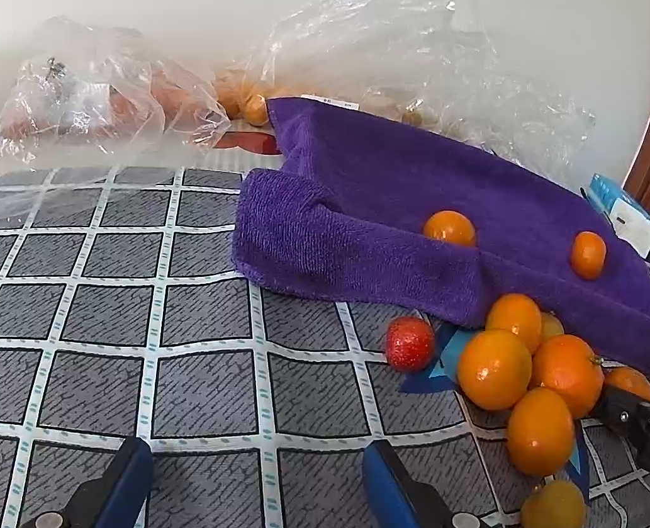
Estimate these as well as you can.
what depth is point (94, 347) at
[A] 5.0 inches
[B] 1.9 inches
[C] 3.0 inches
A

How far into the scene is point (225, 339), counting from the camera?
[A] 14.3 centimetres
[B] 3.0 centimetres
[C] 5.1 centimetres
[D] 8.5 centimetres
A

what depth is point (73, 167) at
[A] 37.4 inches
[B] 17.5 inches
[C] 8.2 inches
C

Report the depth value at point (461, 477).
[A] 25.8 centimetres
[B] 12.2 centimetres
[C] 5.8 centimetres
B

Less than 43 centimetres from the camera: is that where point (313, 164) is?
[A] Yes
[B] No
A

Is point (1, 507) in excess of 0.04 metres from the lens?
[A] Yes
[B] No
A

